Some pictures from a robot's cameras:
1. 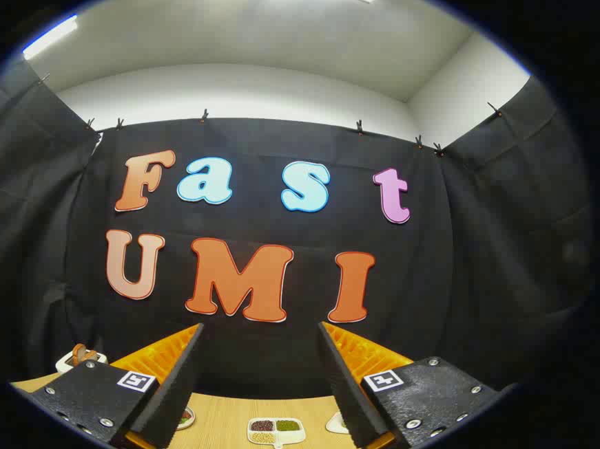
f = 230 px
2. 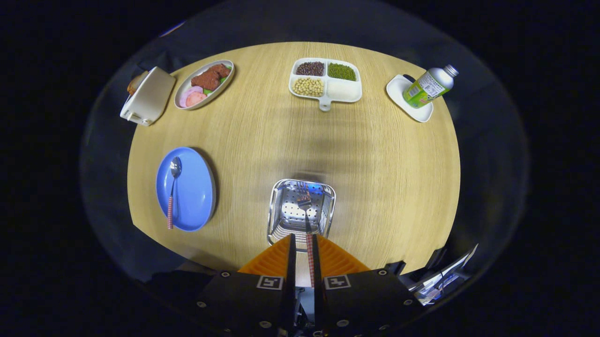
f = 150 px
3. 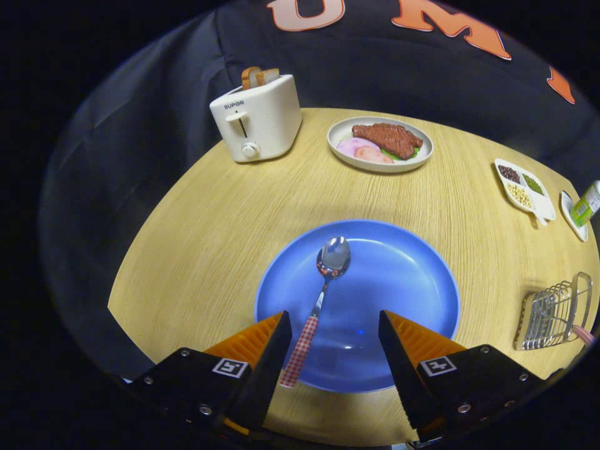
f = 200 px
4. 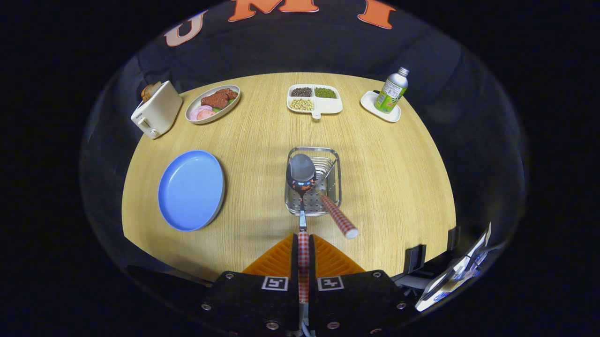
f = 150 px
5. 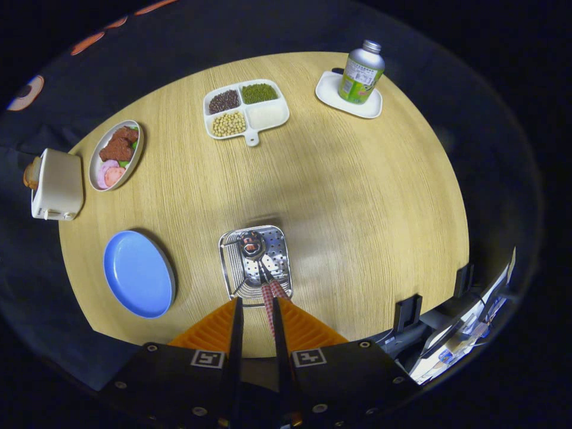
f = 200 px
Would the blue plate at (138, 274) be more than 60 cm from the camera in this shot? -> No
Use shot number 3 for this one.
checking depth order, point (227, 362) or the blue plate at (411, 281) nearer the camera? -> Point (227, 362), I think.
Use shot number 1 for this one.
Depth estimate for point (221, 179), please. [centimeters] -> The camera is 87.9 cm from point (221, 179).
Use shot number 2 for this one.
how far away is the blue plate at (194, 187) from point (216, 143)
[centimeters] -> They're about 12.3 cm apart.
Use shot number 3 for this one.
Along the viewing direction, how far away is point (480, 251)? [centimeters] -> Around 19.1 cm.
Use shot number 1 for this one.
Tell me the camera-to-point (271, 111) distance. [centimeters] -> That's 153.7 cm.
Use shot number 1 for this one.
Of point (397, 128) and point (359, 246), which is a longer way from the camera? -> Point (397, 128) is further.
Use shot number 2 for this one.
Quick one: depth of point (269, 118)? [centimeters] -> About 28.9 cm from the camera.
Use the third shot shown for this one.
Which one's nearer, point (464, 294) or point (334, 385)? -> Point (334, 385) sits closer.
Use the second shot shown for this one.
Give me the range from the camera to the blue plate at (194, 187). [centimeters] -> Somewhere near 27.6 cm.
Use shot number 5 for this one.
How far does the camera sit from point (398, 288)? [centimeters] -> The camera is 28.9 cm from point (398, 288).
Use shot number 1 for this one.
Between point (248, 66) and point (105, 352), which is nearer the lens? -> It looks like point (105, 352) is nearer.
